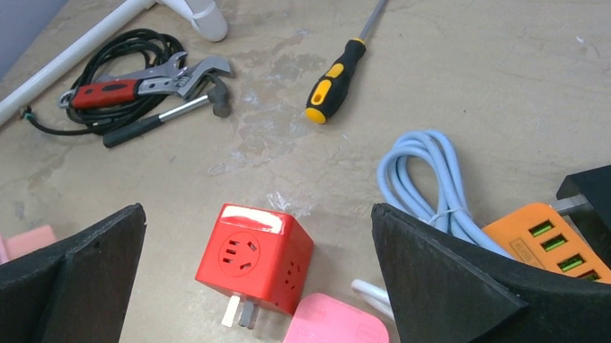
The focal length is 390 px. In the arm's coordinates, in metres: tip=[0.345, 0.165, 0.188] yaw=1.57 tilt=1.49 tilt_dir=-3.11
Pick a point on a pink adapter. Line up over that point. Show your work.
Pink adapter: pixel (335, 329)
Going straight down, the gripper lands at: (347, 314)
Offset right in the picture ≈ -0.009 m
Offset up in the picture ≈ -0.008 m
Picture right, in the arm's axes = (cos(yaw), sin(yaw)) = (cos(1.57), sin(1.57)) = (0.001, 1.000)
Picture up, in the arm's axes = (-sin(yaw), cos(yaw)) = (-1.000, 0.001)
Move = offset right * picture right + offset up * picture up = -0.009 * (0.001, 1.000) + (-0.008) * (-1.000, 0.001) = (0.008, -0.009) m
Goal = tip + move = (0.345, 0.165) + (0.008, -0.009) = (0.353, 0.156) m
Length of the move = sqrt(0.008^2 + (-0.009)^2) = 0.012 m
Already lined up (within 0.02 m)? 0.012 < 0.02, so yes
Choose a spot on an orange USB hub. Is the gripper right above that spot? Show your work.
Orange USB hub: pixel (549, 237)
Going straight down, the gripper lands at: (347, 314)
Offset right in the picture ≈ 0.125 m
Offset up in the picture ≈ 0.022 m
Picture right, in the arm's axes = (cos(yaw), sin(yaw)) = (cos(1.57), sin(1.57)) = (0.001, 1.000)
Picture up, in the arm's axes = (-sin(yaw), cos(yaw)) = (-1.000, 0.001)
Move = offset right * picture right + offset up * picture up = 0.125 * (0.001, 1.000) + 0.022 * (-1.000, 0.001) = (-0.022, 0.125) m
Goal = tip + move = (0.345, 0.165) + (-0.022, 0.125) = (0.323, 0.290) m
Length of the move = sqrt((-0.022)^2 + 0.125^2) = 0.127 m
Lined up (within 0.02 m)? 0.127 >= 0.02, so no
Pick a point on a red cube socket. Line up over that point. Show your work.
Red cube socket: pixel (252, 259)
Going straight down, the gripper lands at: (347, 314)
Offset right in the picture ≈ -0.050 m
Offset up in the picture ≈ 0.029 m
Picture right, in the arm's axes = (cos(yaw), sin(yaw)) = (cos(1.57), sin(1.57)) = (0.001, 1.000)
Picture up, in the arm's axes = (-sin(yaw), cos(yaw)) = (-1.000, 0.001)
Move = offset right * picture right + offset up * picture up = -0.050 * (0.001, 1.000) + 0.029 * (-1.000, 0.001) = (-0.029, -0.050) m
Goal = tip + move = (0.345, 0.165) + (-0.029, -0.050) = (0.316, 0.115) m
Length of the move = sqrt((-0.029)^2 + (-0.050)^2) = 0.058 m
Already lined up (within 0.02 m)? 0.058 >= 0.02, so no
